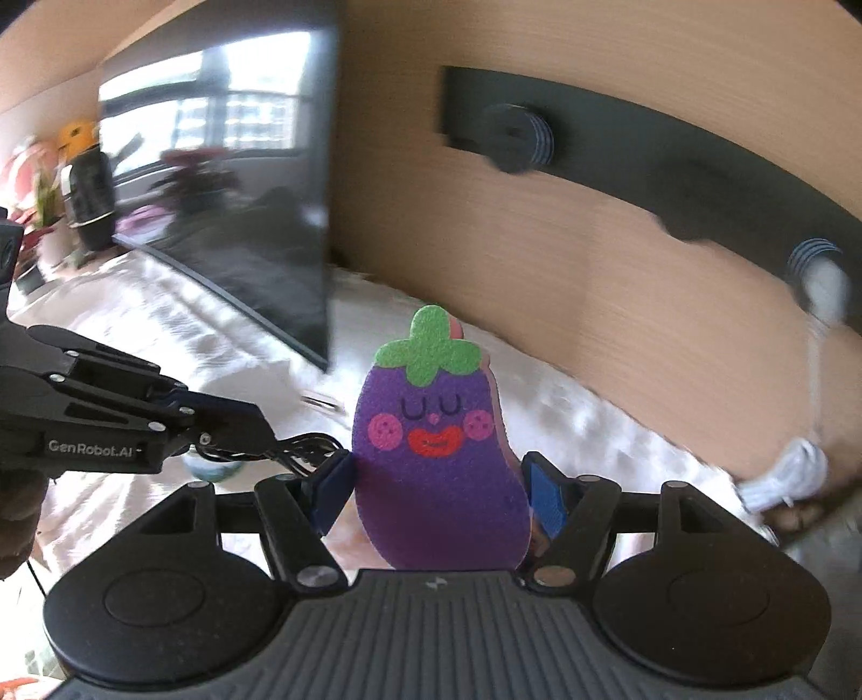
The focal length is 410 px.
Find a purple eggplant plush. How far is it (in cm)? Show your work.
Position in the image: (441, 499)
Endpoints: (358, 468), (503, 428)
Size in pixels = √((503 - 358)² + (468 - 428)²) = 150 px
True size ≈ 4.9 cm
Depth = focal length × true size / size in pixels = 410 × 4.9 / 150 = 13.4 cm
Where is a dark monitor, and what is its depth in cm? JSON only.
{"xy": [216, 122], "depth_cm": 35.5}
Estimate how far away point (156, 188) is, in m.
0.50
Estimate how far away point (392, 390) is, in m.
0.13
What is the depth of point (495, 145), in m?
0.31
